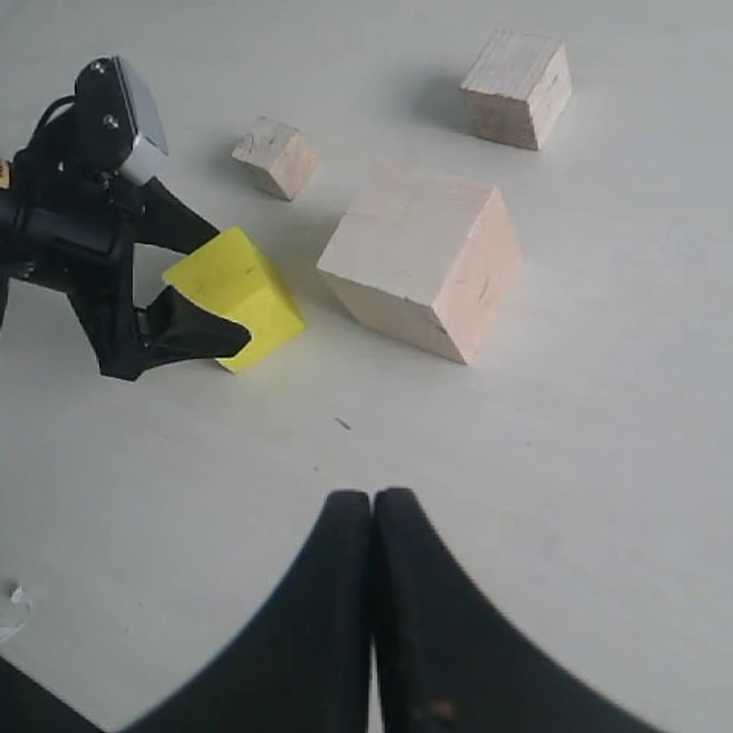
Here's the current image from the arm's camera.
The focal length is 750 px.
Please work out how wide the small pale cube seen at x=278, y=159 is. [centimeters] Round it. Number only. 5
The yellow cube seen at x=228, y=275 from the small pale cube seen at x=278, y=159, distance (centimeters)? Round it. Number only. 11
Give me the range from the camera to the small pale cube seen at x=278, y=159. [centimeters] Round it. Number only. 54
